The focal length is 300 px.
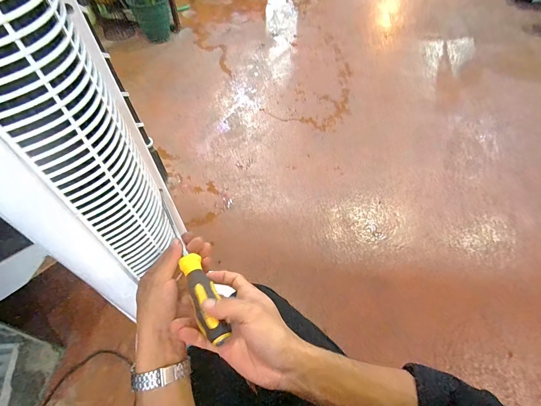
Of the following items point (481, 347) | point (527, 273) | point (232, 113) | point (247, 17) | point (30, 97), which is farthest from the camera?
point (247, 17)

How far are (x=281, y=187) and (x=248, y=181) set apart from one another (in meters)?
0.136

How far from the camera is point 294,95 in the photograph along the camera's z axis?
5.042 feet

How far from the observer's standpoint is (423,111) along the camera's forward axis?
1385 millimetres

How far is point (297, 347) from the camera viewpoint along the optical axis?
30.0 cm

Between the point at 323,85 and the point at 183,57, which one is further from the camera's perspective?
the point at 183,57

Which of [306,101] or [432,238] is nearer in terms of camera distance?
[432,238]

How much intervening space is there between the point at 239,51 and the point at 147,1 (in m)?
0.590

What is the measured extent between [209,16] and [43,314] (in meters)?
2.071

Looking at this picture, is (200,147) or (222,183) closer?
(222,183)

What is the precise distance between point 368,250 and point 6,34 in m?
0.996

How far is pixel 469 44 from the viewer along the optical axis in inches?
72.46

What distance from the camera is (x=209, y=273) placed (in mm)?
362

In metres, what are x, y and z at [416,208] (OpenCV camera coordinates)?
(0.525, 0.021, 1.091)

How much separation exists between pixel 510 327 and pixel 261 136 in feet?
3.612

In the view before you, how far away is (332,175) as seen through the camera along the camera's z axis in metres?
1.221

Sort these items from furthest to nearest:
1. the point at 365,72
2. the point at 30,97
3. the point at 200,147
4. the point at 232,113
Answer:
the point at 365,72, the point at 232,113, the point at 200,147, the point at 30,97

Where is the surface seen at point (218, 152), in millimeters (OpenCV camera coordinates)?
(-227, -221, 1315)

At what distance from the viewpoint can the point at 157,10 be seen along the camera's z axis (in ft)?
5.929

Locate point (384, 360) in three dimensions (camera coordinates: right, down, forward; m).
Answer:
(0.315, 0.434, 0.836)

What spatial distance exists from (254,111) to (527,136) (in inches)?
45.64

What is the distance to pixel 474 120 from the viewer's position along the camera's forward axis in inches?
57.42

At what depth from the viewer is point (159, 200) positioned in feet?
1.361
